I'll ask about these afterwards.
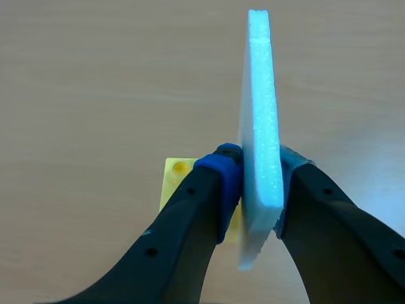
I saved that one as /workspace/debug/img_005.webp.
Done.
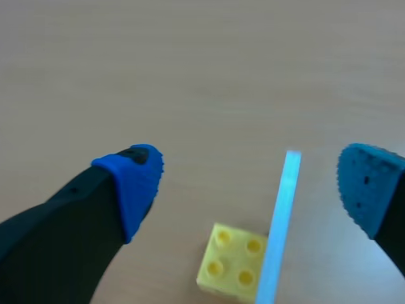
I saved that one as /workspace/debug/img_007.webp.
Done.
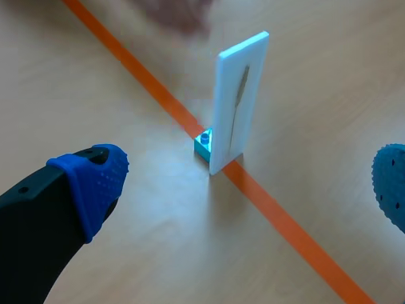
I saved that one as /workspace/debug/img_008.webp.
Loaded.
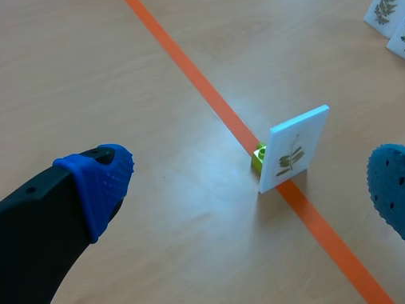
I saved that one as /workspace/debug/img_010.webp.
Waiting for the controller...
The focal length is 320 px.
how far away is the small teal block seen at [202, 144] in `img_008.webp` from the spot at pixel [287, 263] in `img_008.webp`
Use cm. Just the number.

13.3

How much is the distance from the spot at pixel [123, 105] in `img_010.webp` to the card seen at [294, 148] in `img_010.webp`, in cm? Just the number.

20.2

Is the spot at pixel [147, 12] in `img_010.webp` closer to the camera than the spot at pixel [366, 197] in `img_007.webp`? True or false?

false

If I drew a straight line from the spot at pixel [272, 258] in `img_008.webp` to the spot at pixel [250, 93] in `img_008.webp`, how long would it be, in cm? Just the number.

14.3

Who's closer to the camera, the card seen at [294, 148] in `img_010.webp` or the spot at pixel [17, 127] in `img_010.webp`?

card seen at [294, 148] in `img_010.webp`

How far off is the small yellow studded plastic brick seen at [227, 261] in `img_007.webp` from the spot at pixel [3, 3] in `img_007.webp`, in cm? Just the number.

37.0

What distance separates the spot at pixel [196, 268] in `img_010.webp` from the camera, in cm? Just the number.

27.2

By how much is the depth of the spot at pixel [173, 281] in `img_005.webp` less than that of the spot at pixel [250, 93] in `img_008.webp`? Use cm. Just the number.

19.5

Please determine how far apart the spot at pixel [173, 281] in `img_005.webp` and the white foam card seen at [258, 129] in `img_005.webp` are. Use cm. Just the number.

4.5

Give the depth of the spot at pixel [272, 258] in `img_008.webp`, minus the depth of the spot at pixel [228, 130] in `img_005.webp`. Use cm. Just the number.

5.7

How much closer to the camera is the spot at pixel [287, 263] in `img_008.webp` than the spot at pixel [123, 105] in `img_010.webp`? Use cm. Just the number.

10.0

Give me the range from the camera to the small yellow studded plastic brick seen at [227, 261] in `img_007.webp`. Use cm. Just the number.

15.6

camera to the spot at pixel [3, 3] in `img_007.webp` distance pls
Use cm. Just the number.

35.1

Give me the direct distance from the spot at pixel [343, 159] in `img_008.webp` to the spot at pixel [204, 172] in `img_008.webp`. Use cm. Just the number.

14.8

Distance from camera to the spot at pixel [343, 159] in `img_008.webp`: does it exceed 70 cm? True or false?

false

